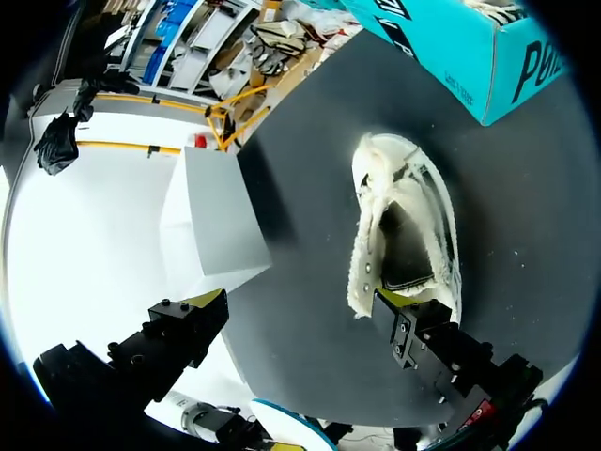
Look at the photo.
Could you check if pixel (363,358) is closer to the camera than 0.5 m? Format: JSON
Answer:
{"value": true}
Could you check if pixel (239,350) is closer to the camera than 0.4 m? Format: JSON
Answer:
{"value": false}
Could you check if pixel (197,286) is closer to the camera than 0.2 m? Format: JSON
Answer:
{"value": false}
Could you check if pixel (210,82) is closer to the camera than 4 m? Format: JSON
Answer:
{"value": true}
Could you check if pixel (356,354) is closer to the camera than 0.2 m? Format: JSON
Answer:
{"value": false}
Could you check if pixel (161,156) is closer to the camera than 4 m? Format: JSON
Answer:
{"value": true}
